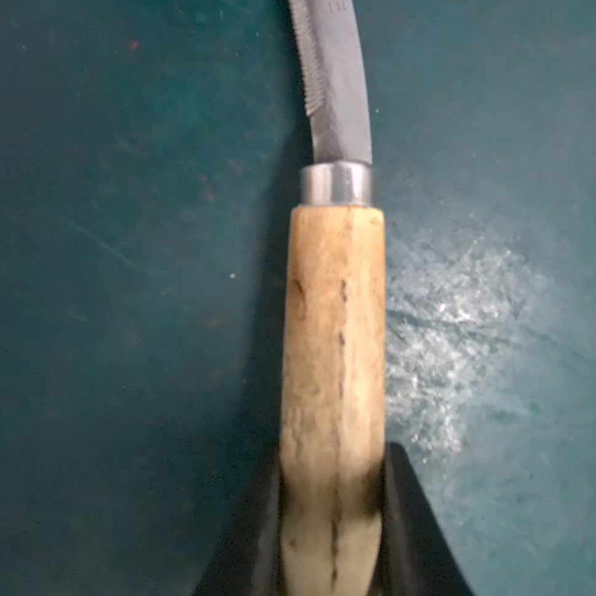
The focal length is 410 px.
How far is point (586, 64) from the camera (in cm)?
11.0
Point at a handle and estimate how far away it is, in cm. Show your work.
Pixel: (332, 390)
Endpoints: (281, 413), (383, 415)
Size in the image = sqrt((383 - 281)^2 + (415 - 413)^2) = 102 px
Real size ≈ 2.0 cm
Depth = focal length * real size / size in the image = 410 * 2.0 / 102 = 8.0 cm
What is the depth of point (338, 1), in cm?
8.7
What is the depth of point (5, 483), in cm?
8.5
